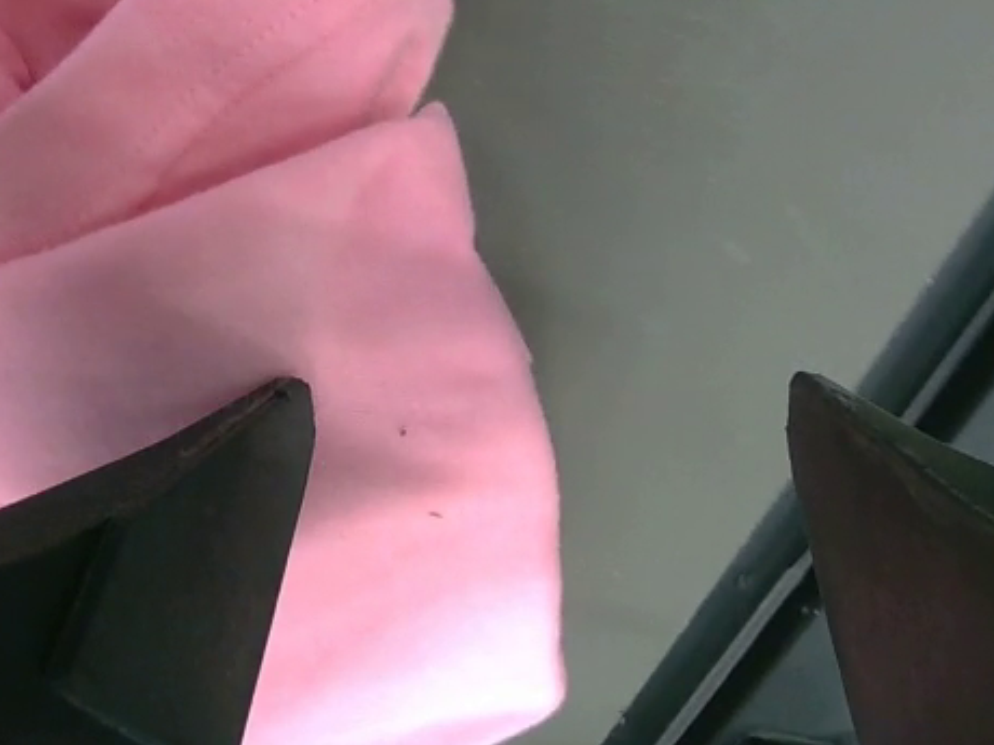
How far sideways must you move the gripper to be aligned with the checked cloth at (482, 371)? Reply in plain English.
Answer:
I can't see the checked cloth here.
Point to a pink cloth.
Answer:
(165, 201)
